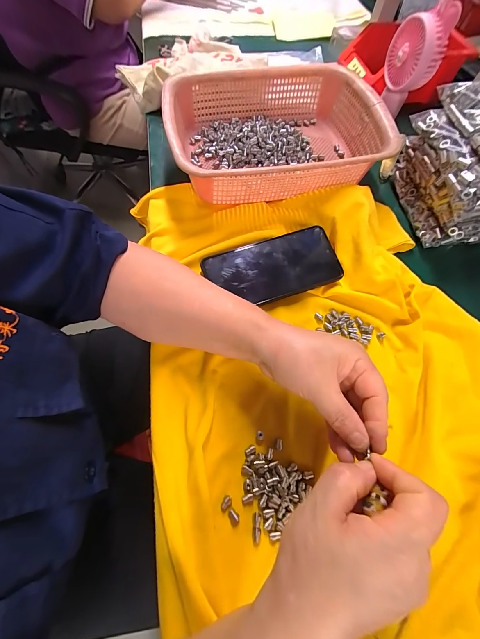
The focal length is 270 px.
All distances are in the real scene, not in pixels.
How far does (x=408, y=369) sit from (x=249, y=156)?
34.7 centimetres

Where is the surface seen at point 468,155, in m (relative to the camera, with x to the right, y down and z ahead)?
(0.246, -0.179, 0.290)

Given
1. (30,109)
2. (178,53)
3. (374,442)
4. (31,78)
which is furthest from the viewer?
(30,109)

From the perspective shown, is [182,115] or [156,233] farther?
[182,115]

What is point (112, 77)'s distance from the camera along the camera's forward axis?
2.440 feet

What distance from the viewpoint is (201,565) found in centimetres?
21.8

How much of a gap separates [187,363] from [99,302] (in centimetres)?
10.8

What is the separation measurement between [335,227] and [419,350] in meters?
0.17

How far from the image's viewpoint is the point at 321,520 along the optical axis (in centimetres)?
15.8

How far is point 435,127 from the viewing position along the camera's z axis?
0.33m

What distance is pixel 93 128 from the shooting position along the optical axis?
821 mm

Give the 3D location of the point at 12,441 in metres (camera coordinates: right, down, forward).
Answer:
(-0.156, 0.083, 0.181)

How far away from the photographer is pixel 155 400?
0.895 ft

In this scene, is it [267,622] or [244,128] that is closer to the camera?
[267,622]

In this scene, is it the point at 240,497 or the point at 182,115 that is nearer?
the point at 240,497

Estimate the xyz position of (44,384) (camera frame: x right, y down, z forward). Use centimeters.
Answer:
(-15.1, 5.0, 20.3)

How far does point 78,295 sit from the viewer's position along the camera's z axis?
0.24 m

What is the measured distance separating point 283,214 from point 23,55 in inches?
35.03

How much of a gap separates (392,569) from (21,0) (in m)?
1.11

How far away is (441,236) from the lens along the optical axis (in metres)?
0.36

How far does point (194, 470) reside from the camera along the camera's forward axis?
0.797 ft

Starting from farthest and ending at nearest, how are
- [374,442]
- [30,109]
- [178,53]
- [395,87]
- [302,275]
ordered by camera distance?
[30,109]
[178,53]
[395,87]
[302,275]
[374,442]

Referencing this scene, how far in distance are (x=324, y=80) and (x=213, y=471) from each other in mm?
554
